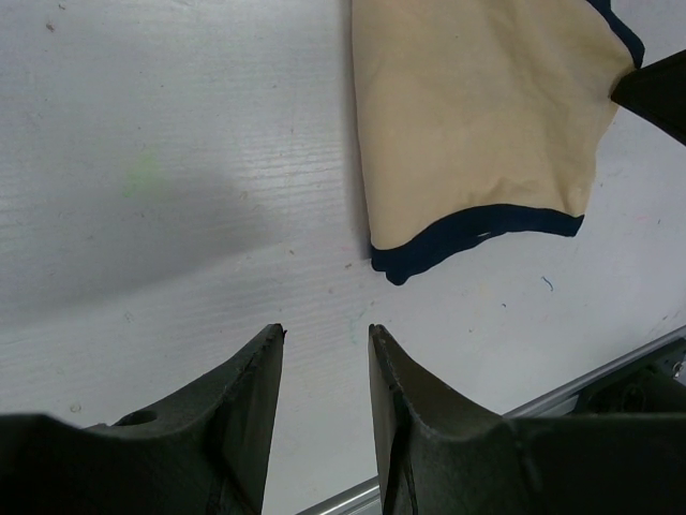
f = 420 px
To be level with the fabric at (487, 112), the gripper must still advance 4.2 inches.
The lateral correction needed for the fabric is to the right.
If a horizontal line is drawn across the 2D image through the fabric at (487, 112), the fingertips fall below it.
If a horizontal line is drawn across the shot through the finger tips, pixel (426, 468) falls below it.
